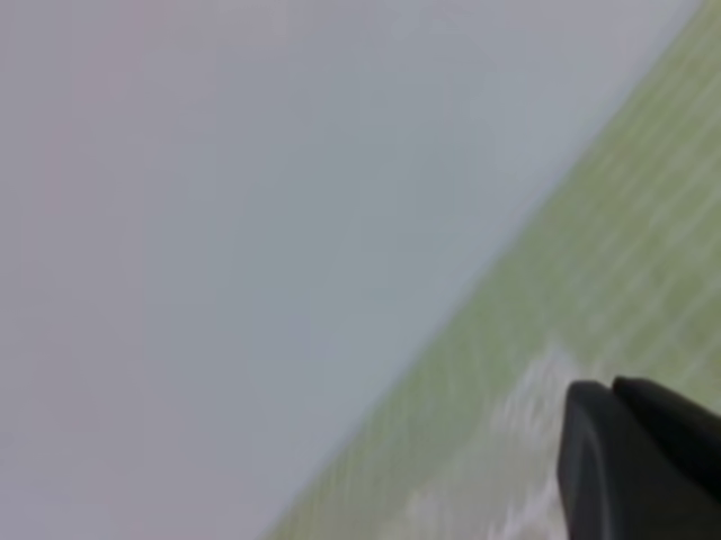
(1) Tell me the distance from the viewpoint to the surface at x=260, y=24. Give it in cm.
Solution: Looks like 55.9 centimeters.
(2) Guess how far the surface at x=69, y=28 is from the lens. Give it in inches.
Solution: The depth is 20.9 inches.
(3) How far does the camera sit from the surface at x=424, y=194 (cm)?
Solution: 64.1 centimeters from the camera.
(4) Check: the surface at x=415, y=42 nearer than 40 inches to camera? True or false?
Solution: True.
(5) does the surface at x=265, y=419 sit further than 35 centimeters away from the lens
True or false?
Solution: True.
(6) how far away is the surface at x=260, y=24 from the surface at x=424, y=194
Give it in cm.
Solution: I'd say 20.6 centimeters.
